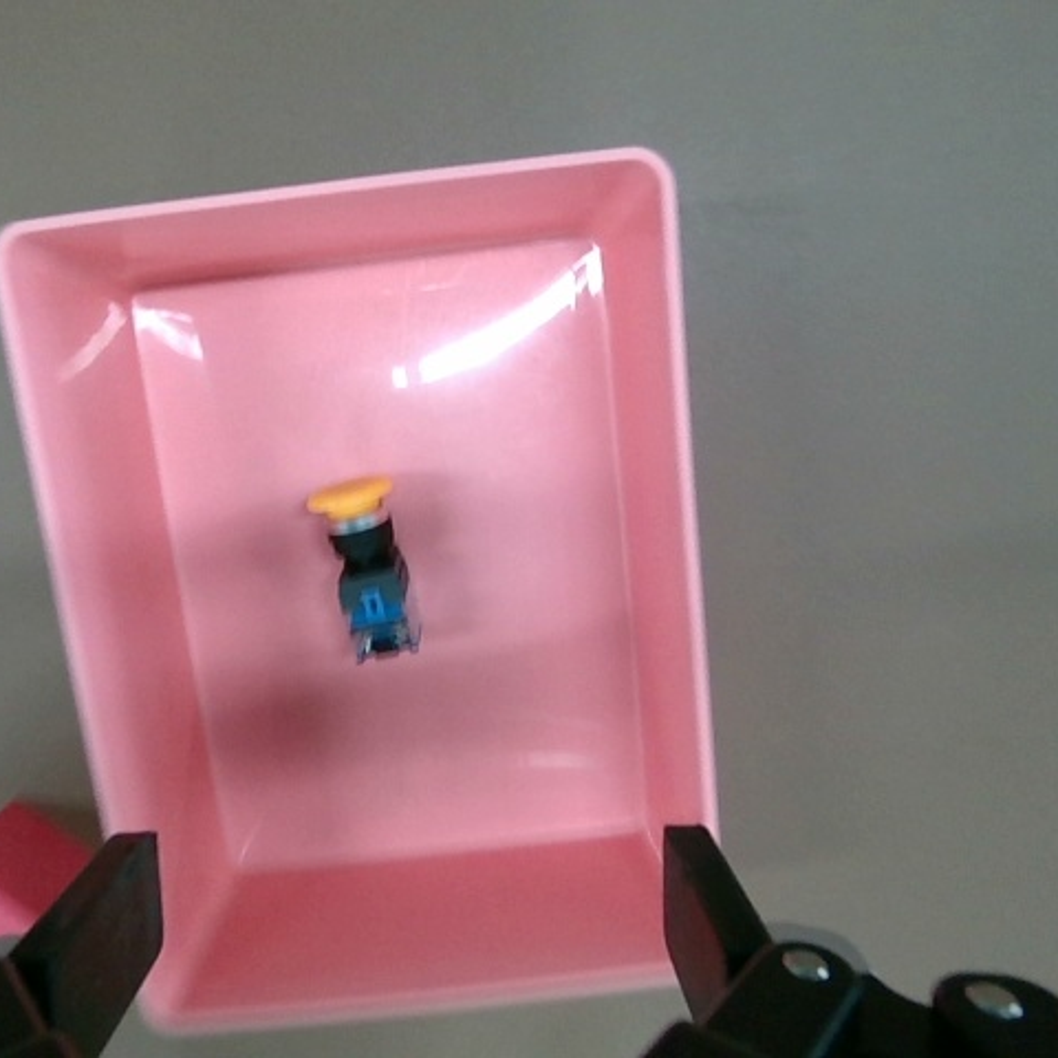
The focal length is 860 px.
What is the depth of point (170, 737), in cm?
39.3
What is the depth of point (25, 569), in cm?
41.6
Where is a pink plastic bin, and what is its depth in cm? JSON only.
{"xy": [422, 832], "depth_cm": 44.0}
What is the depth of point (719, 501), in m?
0.408
